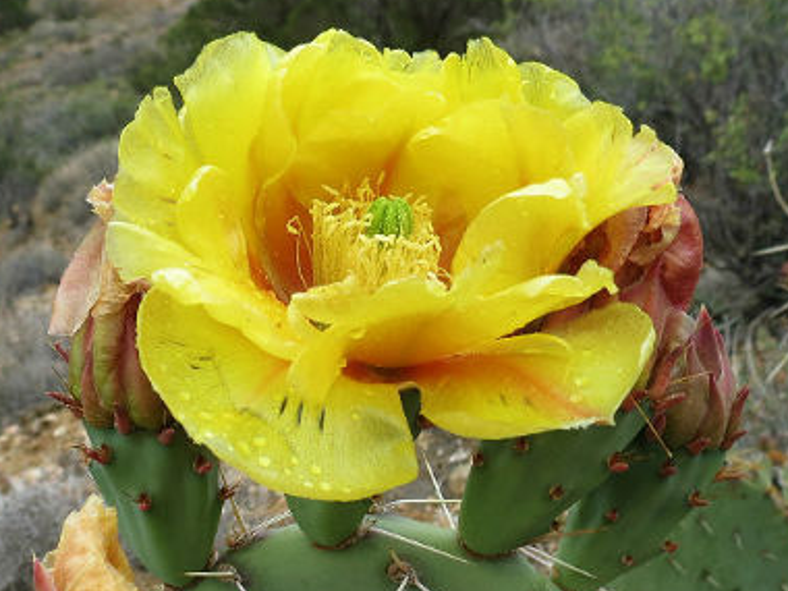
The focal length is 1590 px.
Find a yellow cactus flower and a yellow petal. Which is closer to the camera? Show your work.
Yellow cactus flower: at (376, 251), depth ≈ 23.7 cm
Yellow petal: at (440, 312), depth ≈ 21.1 cm
Depths: 21.1 < 23.7
Answer: yellow petal
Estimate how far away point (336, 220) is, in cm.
24.3
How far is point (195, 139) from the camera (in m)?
0.225
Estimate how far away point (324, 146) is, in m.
0.240
